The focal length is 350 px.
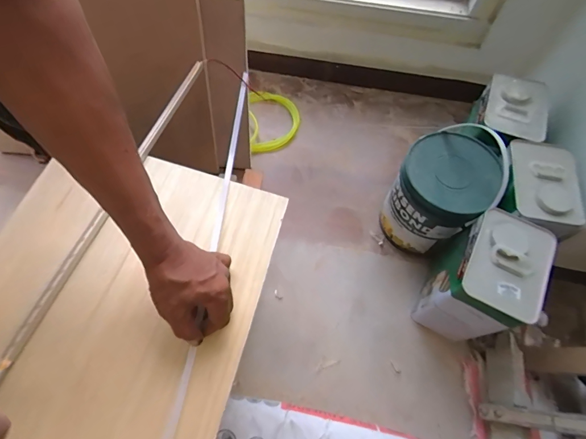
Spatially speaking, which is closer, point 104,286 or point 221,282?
point 221,282

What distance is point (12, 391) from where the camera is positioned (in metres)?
0.370

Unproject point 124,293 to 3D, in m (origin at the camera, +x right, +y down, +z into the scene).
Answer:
(-0.215, 0.095, 0.443)

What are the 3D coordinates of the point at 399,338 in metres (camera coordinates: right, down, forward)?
(0.206, 0.230, 0.672)

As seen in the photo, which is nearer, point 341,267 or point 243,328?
point 243,328

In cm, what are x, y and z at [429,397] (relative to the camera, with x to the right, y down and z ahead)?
(24.5, 32.0, 62.4)

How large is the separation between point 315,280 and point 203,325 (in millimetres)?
344

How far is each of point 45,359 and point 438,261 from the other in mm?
666

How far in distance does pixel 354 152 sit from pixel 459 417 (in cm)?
60.8

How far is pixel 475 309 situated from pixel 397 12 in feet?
2.439

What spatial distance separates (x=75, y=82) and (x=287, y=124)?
694 mm

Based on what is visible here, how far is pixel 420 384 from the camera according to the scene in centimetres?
63.5

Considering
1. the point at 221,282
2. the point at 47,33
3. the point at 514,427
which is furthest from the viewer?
the point at 514,427

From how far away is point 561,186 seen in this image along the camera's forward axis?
0.569 m

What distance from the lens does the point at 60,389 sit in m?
0.382

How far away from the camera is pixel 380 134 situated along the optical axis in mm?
908

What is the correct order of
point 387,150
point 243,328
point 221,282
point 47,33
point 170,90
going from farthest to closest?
point 387,150 → point 170,90 → point 243,328 → point 221,282 → point 47,33

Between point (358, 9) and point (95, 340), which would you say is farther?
point (358, 9)

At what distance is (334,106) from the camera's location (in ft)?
3.092

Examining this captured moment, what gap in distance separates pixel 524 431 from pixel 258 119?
83.1 centimetres

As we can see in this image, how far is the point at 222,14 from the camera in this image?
0.615 m

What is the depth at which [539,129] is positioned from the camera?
0.630 metres

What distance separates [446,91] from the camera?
38.66 inches
